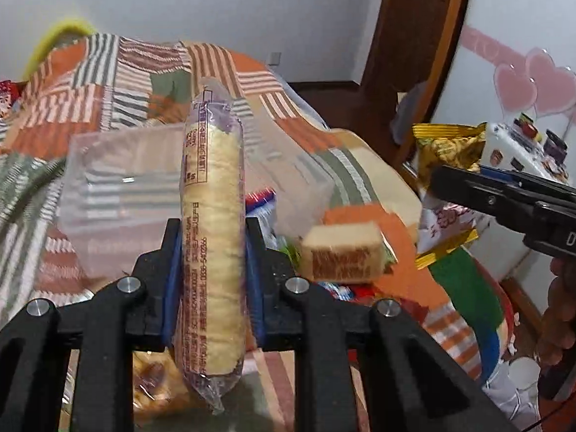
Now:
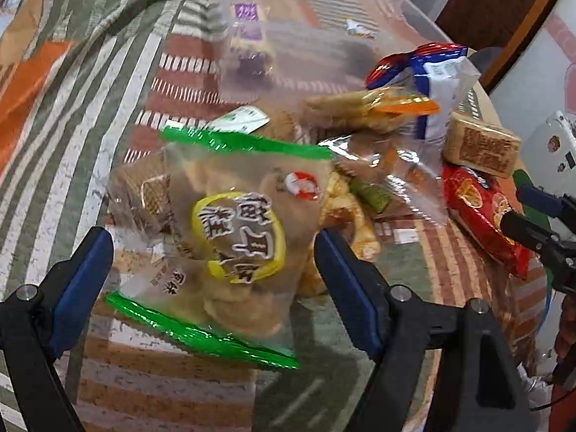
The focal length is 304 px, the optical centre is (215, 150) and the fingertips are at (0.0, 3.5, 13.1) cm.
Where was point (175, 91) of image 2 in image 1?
[58, 270]
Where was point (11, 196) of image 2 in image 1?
out of view
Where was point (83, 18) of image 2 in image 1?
out of view
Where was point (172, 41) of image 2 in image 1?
[55, 224]
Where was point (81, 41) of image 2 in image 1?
out of view
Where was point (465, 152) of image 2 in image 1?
[319, 272]
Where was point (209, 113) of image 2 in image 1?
[83, 287]
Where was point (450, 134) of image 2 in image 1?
[301, 259]
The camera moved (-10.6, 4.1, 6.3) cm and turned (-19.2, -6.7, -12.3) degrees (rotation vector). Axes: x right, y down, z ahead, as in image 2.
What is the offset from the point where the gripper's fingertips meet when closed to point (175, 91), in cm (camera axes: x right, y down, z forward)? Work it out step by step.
Same point in image 1: (58, 270)
Lens distortion: too large to triangulate
Depth by eye ≈ 23.4 cm
Right of the camera = (x - centre x) · depth / focal length = (175 - 215) · 23.4 / 304 = -3.1 cm
Down from the camera = (y - centre y) · depth / focal length = (91 - 150) · 23.4 / 304 = -4.5 cm
Offset = (right, down, depth) - fingertips = (-3.1, -4.5, 23.4) - (0.0, 3.5, 13.1) = (-3.1, -8.0, 10.3) cm
Between the fingers? no
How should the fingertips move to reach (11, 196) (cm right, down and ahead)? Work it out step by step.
Same point in image 1: out of view, so can't triangulate
Depth by eye ≈ 16.7 cm
Right of the camera ≈ -13.5 cm
Down from the camera ≈ 3.1 cm
Offset = (right, down, depth) - fingertips = (-13.5, 3.1, 16.7) - (0.0, 3.5, 13.1) = (-13.5, -0.4, 3.6) cm
Between the fingers? no
